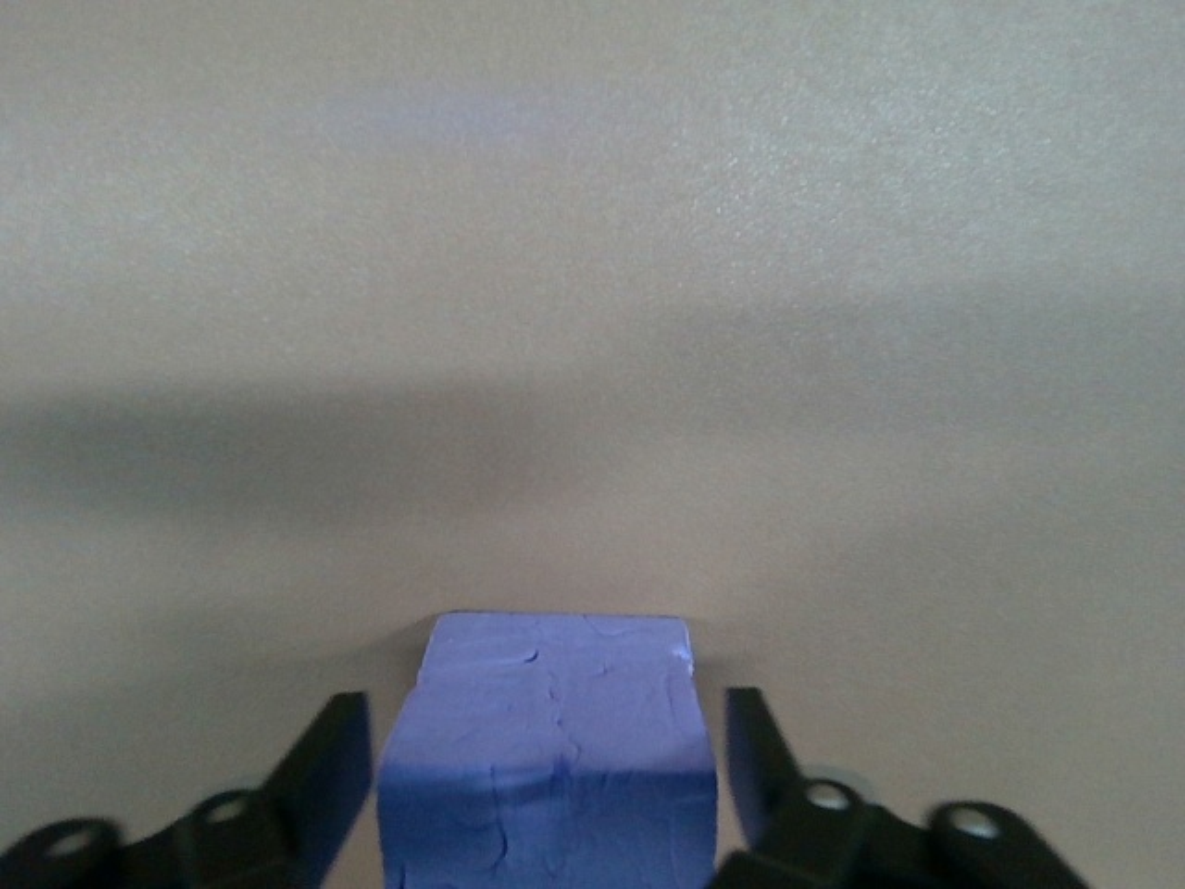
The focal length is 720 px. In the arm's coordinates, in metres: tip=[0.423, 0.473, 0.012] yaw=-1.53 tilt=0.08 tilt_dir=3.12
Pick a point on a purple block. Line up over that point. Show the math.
Purple block: at (547, 743)
Spot straight below the gripper: (549, 708)
Offset right in the image: about 0.003 m
Offset up in the image: about 0.014 m, ignoring height (the point only appears below the landing spot because of the viewpoint)
Image right, in the arm's axes = (cos(yaw), sin(yaw)) = (cos(-1.53), sin(-1.53)) = (0.041, -0.999)
Image up, in the arm's axes = (-sin(yaw), cos(yaw)) = (0.999, 0.041)
Move = offset right * image right + offset up * image up = 0.003 * (0.041, -0.999) + 0.014 * (0.999, 0.041) = (0.014, -0.002) m
Target = tip + move = (0.423, 0.473) + (0.014, -0.002) = (0.437, 0.471) m
Length of the move = sqrt(0.014^2 + (-0.002)^2) = 0.014 m
Lined up before moving (within 0.02 m)? 0.014 < 0.02, so yes
